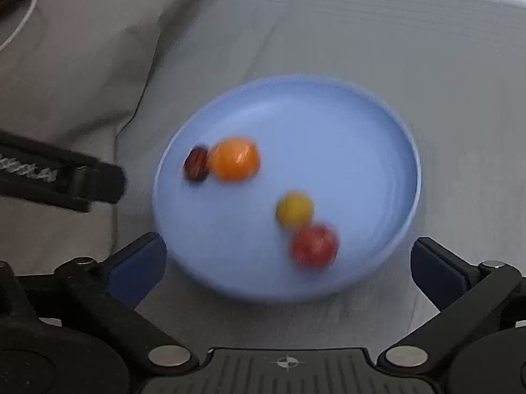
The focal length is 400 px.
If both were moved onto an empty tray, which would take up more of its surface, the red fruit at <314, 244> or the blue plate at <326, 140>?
The blue plate.
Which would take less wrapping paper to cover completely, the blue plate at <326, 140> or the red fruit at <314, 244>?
The red fruit.
